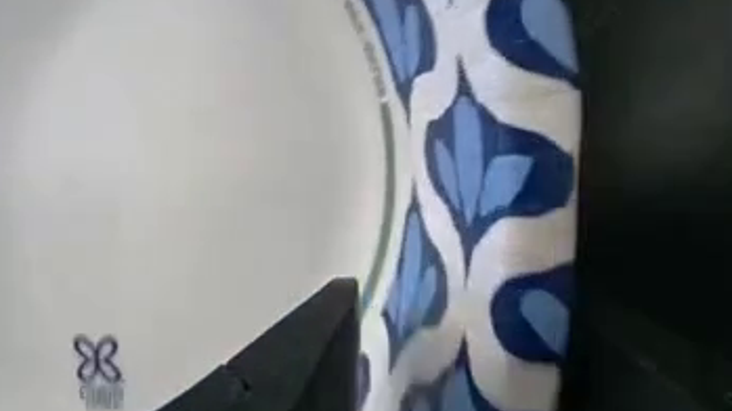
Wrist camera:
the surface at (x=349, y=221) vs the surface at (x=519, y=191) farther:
The surface at (x=349, y=221)
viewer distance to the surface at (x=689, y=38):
117mm
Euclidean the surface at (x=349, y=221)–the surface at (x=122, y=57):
58mm
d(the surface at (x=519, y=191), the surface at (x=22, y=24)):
116mm
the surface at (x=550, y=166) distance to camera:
80mm
